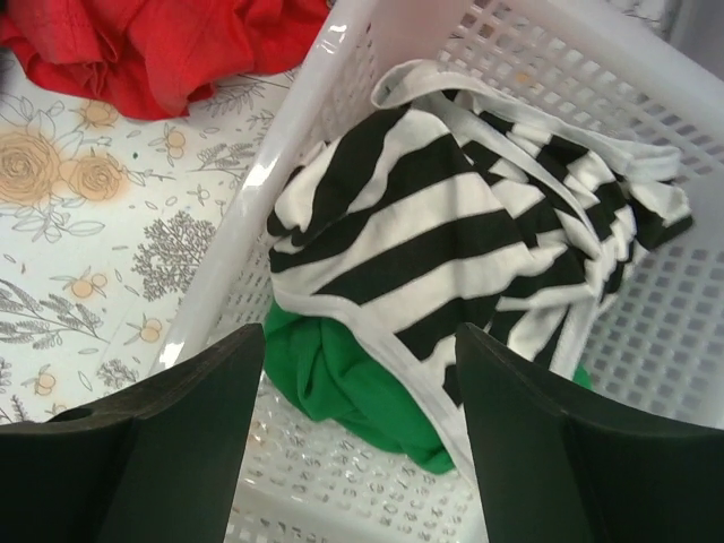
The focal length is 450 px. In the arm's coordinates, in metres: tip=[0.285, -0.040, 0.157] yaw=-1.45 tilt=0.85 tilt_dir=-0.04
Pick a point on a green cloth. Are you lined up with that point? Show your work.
Green cloth: at (362, 385)
Spot straight below the gripper: (332, 309)
Offset right in the image ~ 0.019 m
Offset up in the image ~ -0.045 m
Image right, in the arm's axes = (cos(yaw), sin(yaw)) = (cos(-1.45), sin(-1.45)) = (0.121, -0.993)
Image up, in the arm's axes = (-sin(yaw), cos(yaw)) = (0.993, 0.121)
Move = offset right * image right + offset up * image up = 0.019 * (0.121, -0.993) + (-0.045) * (0.993, 0.121) = (-0.042, -0.024) m
New position = tip + move = (0.285, -0.040) + (-0.042, -0.024) = (0.243, -0.064) m
Length of the move = sqrt((-0.042)**2 + (-0.024)**2) = 0.048 m
Lined up (within 0.02 m)? 0.048 >= 0.02, so no
